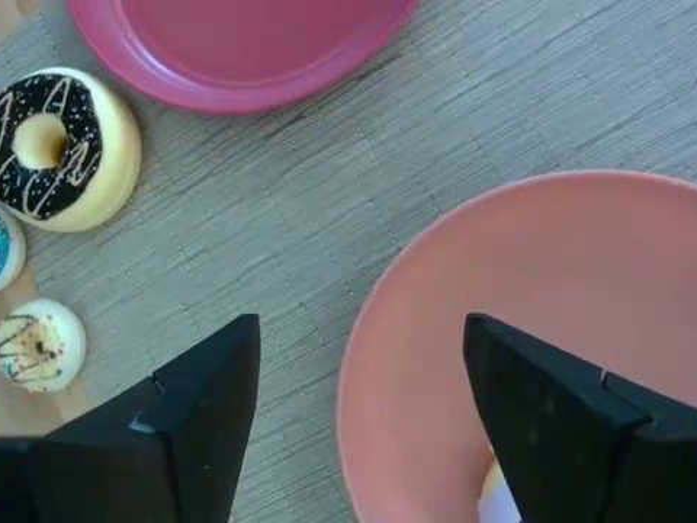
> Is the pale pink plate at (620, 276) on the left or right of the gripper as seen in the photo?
right
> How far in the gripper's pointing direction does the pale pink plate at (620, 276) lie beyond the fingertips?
8.1 cm
